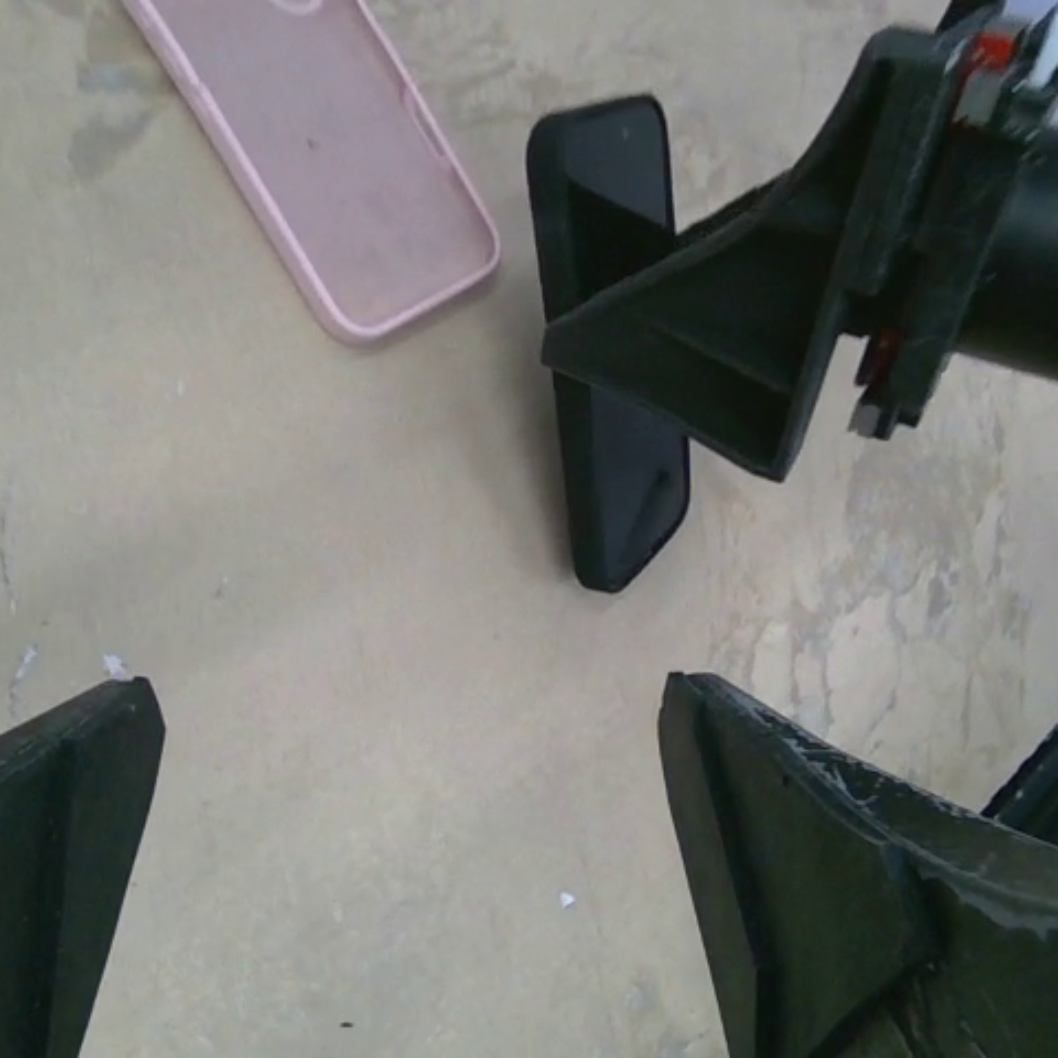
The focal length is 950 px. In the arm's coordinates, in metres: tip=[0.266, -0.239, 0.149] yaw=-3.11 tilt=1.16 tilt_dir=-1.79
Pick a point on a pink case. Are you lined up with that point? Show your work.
Pink case: pixel (294, 82)
Where the gripper would land if it went straight down: (188, 736)
Error right in the image ≈ 0.014 m
Error up in the image ≈ 0.210 m
Image right, in the arm's axes = (cos(yaw), sin(yaw)) = (cos(-3.11), sin(-3.11)) = (-1.000, -0.032)
Image up, in the arm's axes = (-sin(yaw), cos(yaw)) = (0.032, -1.000)
Move = error right × image right + error up × image up = 0.014 × (-1.000, -0.032) + 0.210 × (0.032, -1.000) = (-0.007, -0.210) m
Goal = tip + move = (0.266, -0.239) + (-0.007, -0.210) = (0.259, -0.449) m
Length of the move = √((-0.007)² + (-0.210)²) = 0.210 m
Lined up (within 0.02 m)? 0.210 ≥ 0.02, so no
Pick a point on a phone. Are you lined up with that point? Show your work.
Phone: pixel (600, 188)
Where the gripper would land if it went straight down: (188, 736)
Error right in the image ≈ 0.085 m
Error up in the image ≈ 0.154 m
Image right, in the arm's axes = (cos(yaw), sin(yaw)) = (cos(-3.11), sin(-3.11)) = (-1.000, -0.032)
Image up, in the arm's axes = (-sin(yaw), cos(yaw)) = (0.032, -1.000)
Move = error right × image right + error up × image up = 0.085 × (-1.000, -0.032) + 0.154 × (0.032, -1.000) = (-0.080, -0.157) m
Goal = tip + move = (0.266, -0.239) + (-0.080, -0.157) = (0.186, -0.396) m
Length of the move = √((-0.080)² + (-0.157)²) = 0.176 m
Lined up (within 0.02 m)? 0.176 ≥ 0.02, so no
